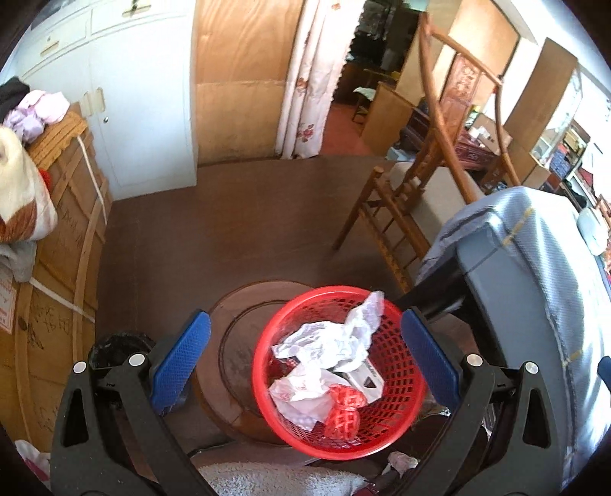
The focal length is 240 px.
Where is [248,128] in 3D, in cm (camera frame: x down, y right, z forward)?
(-71.6, -35.1, 129.1)

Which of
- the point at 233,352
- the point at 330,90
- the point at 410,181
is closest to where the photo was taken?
the point at 233,352

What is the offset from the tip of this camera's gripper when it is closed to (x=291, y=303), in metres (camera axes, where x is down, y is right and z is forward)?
(0.029, -0.015, 0.119)

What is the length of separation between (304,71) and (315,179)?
655mm

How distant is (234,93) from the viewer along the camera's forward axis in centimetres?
108.5

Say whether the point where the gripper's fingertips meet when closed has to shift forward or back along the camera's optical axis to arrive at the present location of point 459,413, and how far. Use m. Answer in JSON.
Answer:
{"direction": "back", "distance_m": 0.088}

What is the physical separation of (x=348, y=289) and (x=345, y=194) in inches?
43.08

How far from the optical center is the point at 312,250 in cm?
101.5

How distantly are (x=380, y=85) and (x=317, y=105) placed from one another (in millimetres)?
970

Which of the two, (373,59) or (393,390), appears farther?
(373,59)

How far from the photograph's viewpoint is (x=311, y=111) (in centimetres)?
128.3

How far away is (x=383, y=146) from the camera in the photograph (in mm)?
1917

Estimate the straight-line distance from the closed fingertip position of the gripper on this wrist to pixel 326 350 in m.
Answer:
0.154

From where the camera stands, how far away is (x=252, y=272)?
2.900ft

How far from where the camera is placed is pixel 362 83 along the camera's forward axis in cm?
246.6

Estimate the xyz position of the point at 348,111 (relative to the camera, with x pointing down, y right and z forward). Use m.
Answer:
(-1.570, 0.496, 2.424)

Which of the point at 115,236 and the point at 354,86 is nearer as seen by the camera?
the point at 115,236

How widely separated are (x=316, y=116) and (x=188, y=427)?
1655 millimetres

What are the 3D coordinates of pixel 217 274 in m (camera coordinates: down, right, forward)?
(0.111, -0.336, 0.842)

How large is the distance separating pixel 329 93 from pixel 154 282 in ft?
4.549

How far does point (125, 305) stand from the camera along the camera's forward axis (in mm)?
655

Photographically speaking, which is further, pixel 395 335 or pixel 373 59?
pixel 373 59

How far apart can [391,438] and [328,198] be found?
45.93 inches

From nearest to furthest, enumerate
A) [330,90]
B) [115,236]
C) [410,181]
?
1. [410,181]
2. [115,236]
3. [330,90]

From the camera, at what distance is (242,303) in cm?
41.1

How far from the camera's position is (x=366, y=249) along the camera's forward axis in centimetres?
108.1

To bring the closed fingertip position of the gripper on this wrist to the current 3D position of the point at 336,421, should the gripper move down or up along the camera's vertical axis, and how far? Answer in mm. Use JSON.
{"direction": "down", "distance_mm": 166}
